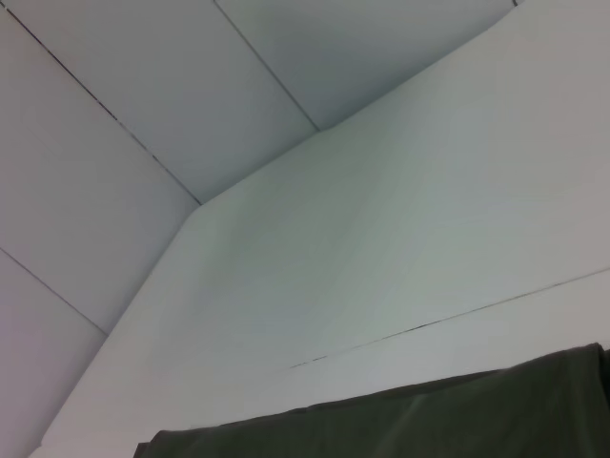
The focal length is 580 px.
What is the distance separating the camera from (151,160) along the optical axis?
125.9 cm

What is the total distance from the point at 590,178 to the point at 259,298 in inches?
16.08

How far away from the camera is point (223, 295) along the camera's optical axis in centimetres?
82.0

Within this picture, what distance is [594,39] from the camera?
624 mm

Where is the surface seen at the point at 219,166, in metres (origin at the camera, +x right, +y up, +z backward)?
(-0.192, 0.138, -1.223)

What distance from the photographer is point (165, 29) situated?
1034mm

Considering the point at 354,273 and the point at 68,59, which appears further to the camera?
the point at 68,59

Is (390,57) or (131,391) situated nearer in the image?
(131,391)

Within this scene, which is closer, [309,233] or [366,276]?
[366,276]

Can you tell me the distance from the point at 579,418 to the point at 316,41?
781mm

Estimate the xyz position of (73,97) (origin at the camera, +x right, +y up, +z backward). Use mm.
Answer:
(-471, 267, -1160)

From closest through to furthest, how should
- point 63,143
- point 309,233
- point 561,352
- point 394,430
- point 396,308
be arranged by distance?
point 561,352
point 394,430
point 396,308
point 309,233
point 63,143

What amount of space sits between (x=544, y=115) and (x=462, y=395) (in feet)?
1.064

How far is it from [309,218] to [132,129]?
23.46 inches

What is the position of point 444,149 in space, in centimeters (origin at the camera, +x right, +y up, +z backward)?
(15.7, 9.6, -67.5)

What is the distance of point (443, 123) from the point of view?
0.730 m

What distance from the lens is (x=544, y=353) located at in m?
0.370

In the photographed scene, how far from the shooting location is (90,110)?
3.870ft

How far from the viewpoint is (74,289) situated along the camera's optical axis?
106.2 centimetres

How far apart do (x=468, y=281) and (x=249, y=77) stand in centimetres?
70.2

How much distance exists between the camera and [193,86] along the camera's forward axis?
43.32 inches

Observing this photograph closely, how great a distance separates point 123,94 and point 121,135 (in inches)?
3.67

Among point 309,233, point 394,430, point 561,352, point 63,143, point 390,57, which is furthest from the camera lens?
point 63,143
